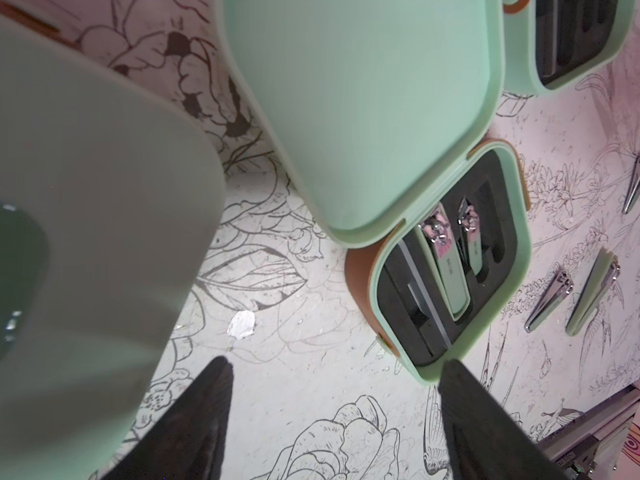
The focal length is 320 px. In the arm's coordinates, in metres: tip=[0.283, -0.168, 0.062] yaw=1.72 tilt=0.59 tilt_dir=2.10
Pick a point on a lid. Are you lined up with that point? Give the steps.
Lid: pixel (359, 2)
Spot straight below the gripper: (275, 294)
Gap right in the picture ≈ 0.021 m
Gap up in the picture ≈ 0.101 m
Picture right, in the arm's axes = (cos(yaw), sin(yaw)) = (cos(1.72), sin(1.72)) = (-0.149, 0.989)
Picture up, in the arm's axes = (-sin(yaw), cos(yaw)) = (-0.989, -0.149)
Move = gap right × picture right + gap up × picture up = 0.021 × (-0.149, 0.989) + 0.101 × (-0.989, -0.149) = (-0.103, 0.006) m
New position = tip + move = (0.283, -0.168) + (-0.103, 0.006) = (0.180, -0.162) m
Distance to move = √((-0.103)² + 0.006²) = 0.103 m
Lined up (within 0.02 m)? 0.103 ≥ 0.02, so no
